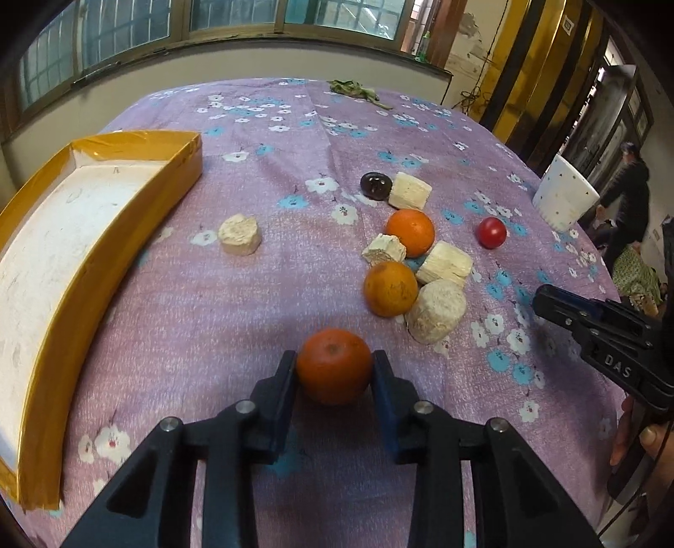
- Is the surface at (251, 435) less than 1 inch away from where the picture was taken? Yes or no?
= no
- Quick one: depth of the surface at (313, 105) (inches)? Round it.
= 14
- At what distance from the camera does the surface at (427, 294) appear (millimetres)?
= 133
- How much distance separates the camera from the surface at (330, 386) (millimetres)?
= 100
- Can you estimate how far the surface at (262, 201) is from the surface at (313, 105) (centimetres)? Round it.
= 28
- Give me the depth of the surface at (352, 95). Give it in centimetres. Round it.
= 42
